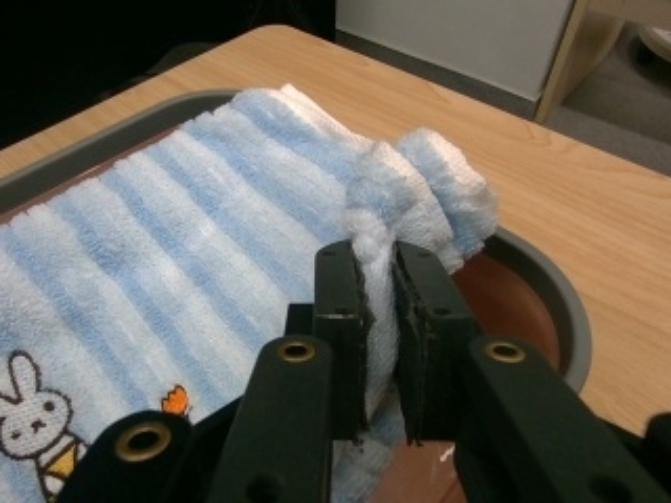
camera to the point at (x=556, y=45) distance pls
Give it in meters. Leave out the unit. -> 1.153
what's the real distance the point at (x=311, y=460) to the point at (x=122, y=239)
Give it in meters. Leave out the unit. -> 0.117
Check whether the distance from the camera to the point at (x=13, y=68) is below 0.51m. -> no
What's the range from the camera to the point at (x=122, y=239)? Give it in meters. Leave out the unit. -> 0.143
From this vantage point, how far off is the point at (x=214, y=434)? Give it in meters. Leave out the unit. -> 0.062
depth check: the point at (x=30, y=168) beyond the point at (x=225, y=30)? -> no
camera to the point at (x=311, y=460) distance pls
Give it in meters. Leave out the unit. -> 0.049
